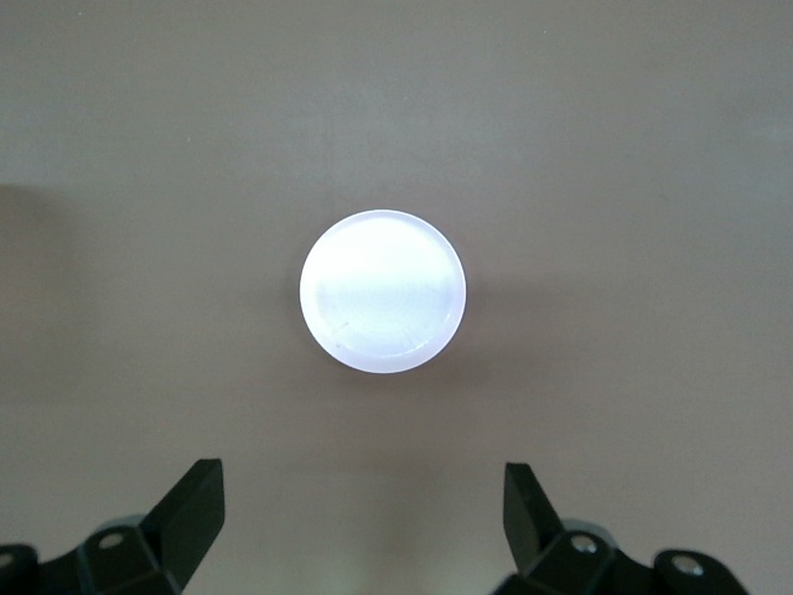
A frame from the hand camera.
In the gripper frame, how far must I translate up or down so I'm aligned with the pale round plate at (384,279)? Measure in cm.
Estimate: 3.7 cm up.

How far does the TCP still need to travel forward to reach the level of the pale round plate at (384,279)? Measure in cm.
Estimated 39.3 cm.

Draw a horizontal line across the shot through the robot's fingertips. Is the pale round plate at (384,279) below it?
No.

